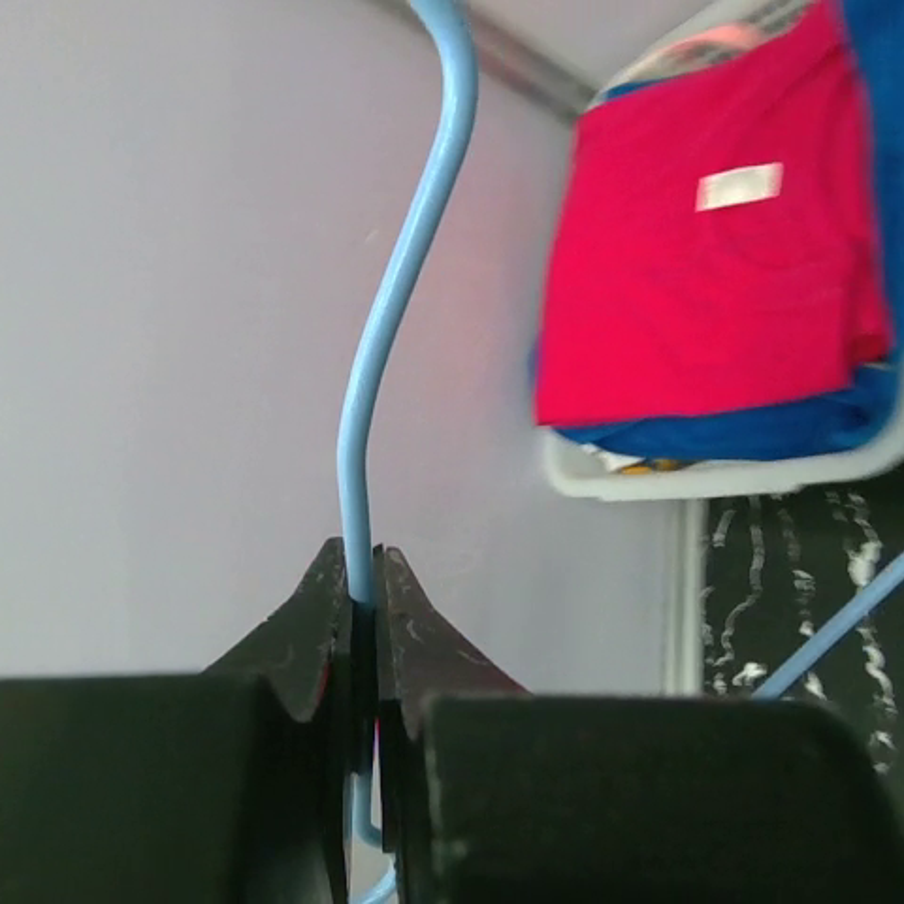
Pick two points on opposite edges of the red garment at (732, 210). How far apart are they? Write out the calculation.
Actual span ≈ 20.3 cm
Edges: (560, 229), (873, 195)
Apparent span = √((873 − 560)² + (229 − 195)²) = 315 px
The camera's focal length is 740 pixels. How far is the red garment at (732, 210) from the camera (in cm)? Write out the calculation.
Depth = focal length × actual span ÷ apparent span = 740 × 20.3 ÷ 315 = 47.7 cm
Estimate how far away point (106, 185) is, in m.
0.419
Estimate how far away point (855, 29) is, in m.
0.412
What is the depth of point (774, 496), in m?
0.504
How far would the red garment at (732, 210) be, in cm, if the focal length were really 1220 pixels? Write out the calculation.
Depth = focal length × actual span ÷ apparent span = 1220 × 20.3 ÷ 315 = 78.6 cm
